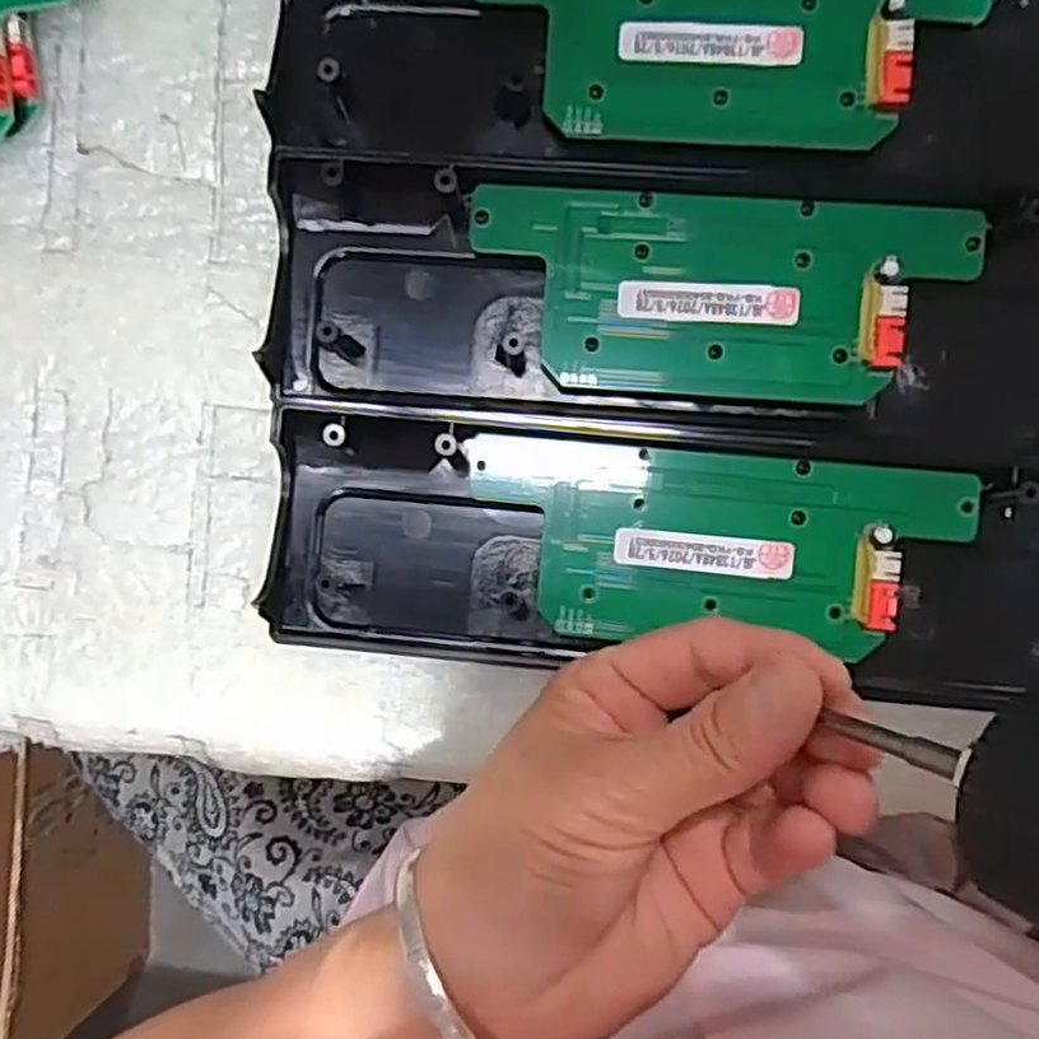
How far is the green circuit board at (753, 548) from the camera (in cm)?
24.5
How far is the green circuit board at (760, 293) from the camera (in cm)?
24.0
